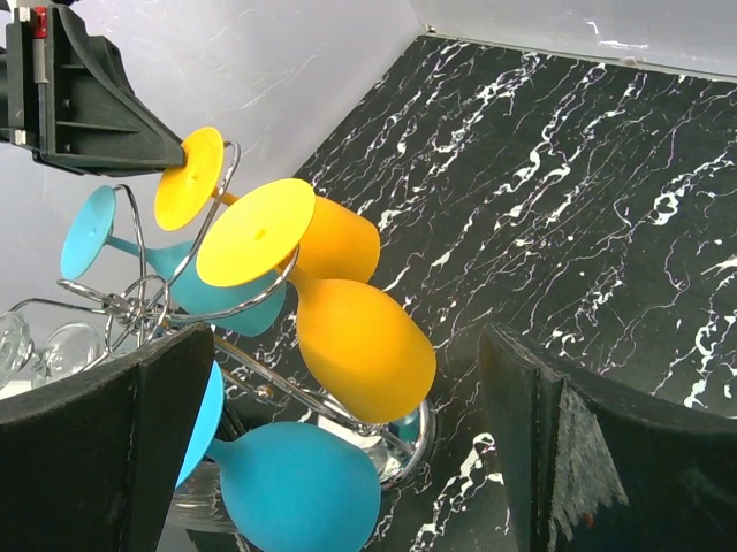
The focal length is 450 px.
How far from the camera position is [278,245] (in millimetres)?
223

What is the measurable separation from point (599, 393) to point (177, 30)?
751 millimetres

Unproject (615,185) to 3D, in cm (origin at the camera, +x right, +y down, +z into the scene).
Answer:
(28.4, -10.9, 51.8)

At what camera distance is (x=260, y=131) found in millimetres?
794

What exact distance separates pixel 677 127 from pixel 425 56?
17.90 inches

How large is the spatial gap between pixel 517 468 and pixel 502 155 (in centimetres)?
56.9

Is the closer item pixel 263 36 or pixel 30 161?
pixel 30 161

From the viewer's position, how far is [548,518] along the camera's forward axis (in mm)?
96

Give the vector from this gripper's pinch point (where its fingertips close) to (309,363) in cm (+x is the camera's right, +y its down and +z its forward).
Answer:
(-3.2, 3.9, 15.2)

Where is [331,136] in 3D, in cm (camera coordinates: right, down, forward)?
(-7.1, -26.7, 83.9)

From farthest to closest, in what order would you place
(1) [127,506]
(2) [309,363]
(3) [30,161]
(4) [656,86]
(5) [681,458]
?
1. (3) [30,161]
2. (4) [656,86]
3. (2) [309,363]
4. (1) [127,506]
5. (5) [681,458]

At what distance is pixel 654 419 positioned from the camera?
2.69 inches

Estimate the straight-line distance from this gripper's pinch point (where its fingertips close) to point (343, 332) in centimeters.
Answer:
12.5

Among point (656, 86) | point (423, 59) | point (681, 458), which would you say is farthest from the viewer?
point (423, 59)

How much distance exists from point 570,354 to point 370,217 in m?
0.35

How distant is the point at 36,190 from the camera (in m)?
0.64

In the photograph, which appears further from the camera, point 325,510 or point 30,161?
point 30,161

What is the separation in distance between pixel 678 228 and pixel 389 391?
0.37 metres

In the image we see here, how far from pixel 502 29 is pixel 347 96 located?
0.29 meters

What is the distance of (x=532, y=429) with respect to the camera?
10.4 centimetres

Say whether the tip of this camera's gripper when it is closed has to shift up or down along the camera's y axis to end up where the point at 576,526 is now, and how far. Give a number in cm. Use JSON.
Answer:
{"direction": "down", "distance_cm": 3.0}

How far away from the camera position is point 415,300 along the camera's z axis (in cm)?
57.5

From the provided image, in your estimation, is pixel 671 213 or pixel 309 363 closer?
pixel 309 363

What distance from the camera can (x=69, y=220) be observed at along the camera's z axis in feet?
2.24

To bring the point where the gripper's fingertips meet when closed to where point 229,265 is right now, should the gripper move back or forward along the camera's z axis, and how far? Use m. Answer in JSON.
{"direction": "forward", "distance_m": 0.082}

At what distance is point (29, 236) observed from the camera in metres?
0.66

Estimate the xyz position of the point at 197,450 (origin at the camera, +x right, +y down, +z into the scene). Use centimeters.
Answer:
(-7.0, 6.9, 18.3)
